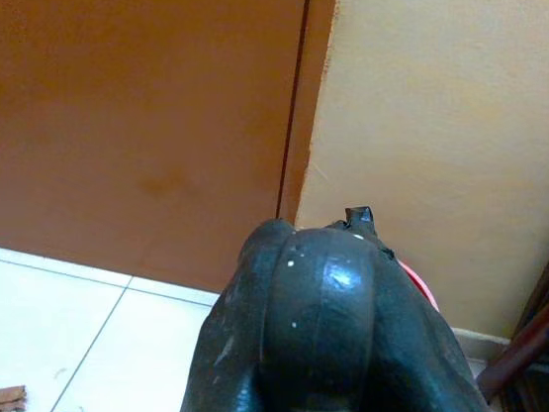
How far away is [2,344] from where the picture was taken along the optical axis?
32.95 inches

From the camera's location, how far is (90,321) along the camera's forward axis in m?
0.882

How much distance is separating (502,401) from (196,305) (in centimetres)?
68.0

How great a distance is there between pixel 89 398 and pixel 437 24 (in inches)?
34.13

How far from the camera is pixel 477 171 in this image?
24.37 inches

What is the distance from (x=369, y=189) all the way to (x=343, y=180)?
0.153ft

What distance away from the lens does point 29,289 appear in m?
0.930

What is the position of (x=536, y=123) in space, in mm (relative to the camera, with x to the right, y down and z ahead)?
(369, -116, 557)

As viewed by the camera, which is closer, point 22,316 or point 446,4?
point 446,4

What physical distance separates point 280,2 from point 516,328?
0.771 meters

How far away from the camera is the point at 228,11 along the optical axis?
544mm

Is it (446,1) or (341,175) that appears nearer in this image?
(446,1)

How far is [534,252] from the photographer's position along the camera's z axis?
2.270 feet

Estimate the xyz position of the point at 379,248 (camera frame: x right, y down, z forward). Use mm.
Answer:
(20, 8, 76)

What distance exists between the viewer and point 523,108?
547 mm

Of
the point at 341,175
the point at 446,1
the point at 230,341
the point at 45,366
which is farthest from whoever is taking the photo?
the point at 45,366

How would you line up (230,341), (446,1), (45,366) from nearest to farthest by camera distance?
(230,341) < (446,1) < (45,366)

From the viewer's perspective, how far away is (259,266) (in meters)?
0.067

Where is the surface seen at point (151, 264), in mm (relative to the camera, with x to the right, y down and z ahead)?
(-281, 135, 922)

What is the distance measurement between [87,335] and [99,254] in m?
0.182

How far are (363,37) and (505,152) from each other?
27.5 centimetres

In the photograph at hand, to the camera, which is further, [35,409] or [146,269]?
[146,269]

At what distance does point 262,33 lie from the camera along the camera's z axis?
0.550 m
